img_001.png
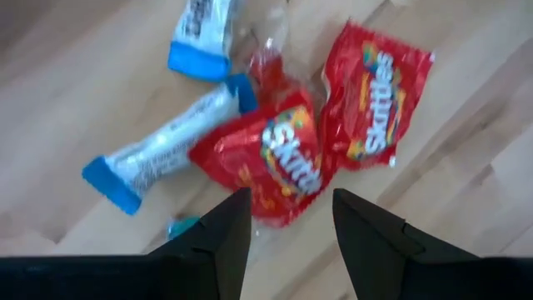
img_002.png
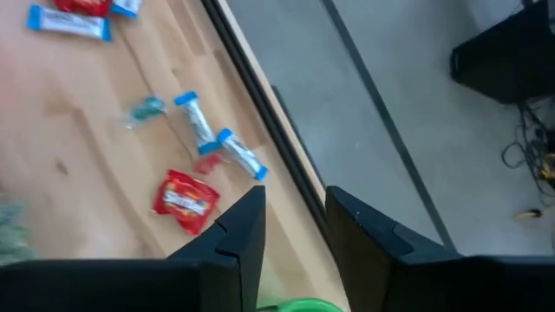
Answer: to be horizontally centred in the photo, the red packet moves right.
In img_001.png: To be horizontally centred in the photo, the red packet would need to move left.
